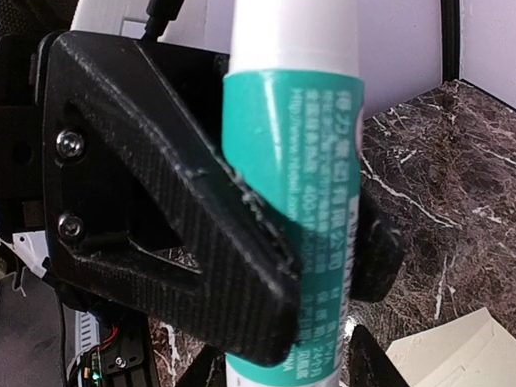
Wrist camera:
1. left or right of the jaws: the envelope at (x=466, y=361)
Going by the photo, right.
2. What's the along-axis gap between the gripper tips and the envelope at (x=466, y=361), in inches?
Approximately 4.2 inches.
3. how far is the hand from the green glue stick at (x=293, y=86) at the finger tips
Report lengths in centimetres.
The fingertips are 7.9 centimetres from the green glue stick at (x=293, y=86).
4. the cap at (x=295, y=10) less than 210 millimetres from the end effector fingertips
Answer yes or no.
Yes
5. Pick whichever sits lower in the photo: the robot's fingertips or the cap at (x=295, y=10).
In the photo, the robot's fingertips appear lower than the cap at (x=295, y=10).
